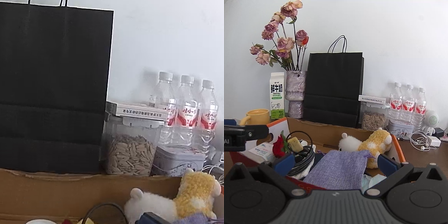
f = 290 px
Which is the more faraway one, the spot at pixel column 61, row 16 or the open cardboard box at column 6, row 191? The spot at pixel column 61, row 16
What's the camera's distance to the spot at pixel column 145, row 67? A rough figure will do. Roughly 0.69 metres
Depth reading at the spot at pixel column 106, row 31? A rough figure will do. Roughly 0.53 metres
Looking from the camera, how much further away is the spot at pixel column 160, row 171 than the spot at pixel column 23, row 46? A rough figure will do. Roughly 0.09 metres
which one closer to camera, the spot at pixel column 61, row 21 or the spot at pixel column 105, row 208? The spot at pixel column 105, row 208
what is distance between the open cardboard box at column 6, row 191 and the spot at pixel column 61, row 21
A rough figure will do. Roughly 0.34 metres
